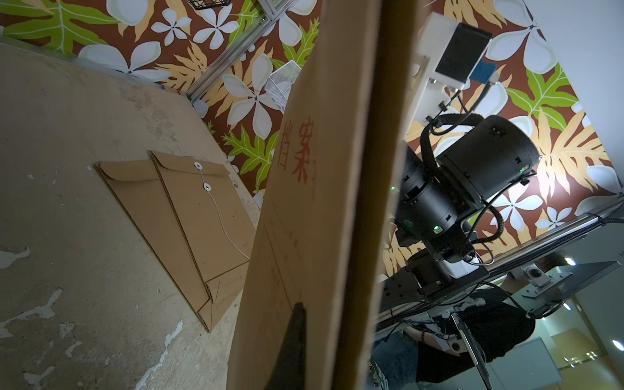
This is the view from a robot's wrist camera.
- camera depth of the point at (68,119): 37.7 centimetres.
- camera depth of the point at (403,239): 24.9 centimetres.
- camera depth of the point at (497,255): 70.3 centimetres.
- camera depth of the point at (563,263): 66.8 centimetres.
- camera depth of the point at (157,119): 56.8 centimetres.
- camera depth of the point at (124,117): 48.1 centimetres.
